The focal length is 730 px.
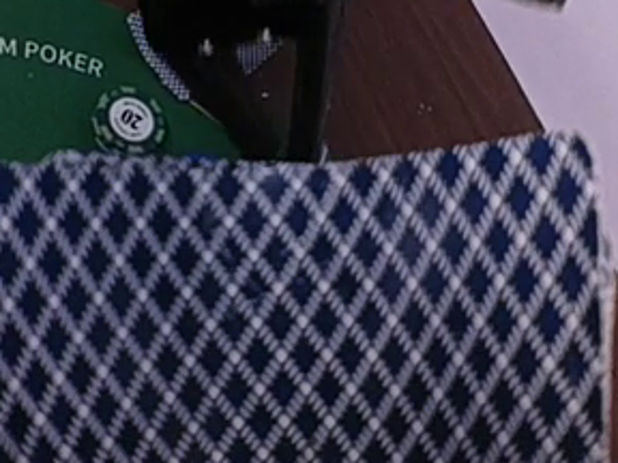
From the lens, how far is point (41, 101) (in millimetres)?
371

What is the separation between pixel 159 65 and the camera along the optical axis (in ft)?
1.378

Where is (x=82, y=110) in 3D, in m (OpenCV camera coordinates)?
(-0.125, -0.065, 0.384)

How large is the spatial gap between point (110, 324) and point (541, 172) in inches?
1.38

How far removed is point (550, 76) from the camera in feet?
2.089

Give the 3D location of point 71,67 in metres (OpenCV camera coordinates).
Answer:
(-0.134, -0.090, 0.387)

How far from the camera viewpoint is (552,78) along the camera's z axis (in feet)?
2.086

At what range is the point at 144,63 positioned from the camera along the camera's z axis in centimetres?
41.7

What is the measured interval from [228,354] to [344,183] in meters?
0.016

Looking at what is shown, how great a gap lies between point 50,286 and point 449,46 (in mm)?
593

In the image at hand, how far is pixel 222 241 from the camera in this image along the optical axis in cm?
5.7

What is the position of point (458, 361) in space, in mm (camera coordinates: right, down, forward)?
(12, 10, 56)

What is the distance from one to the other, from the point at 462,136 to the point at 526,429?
1.768ft

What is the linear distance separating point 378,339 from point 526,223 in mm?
15

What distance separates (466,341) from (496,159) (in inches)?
0.57

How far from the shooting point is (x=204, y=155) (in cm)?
41.8

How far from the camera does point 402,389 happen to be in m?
0.057

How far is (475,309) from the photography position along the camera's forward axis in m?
0.056
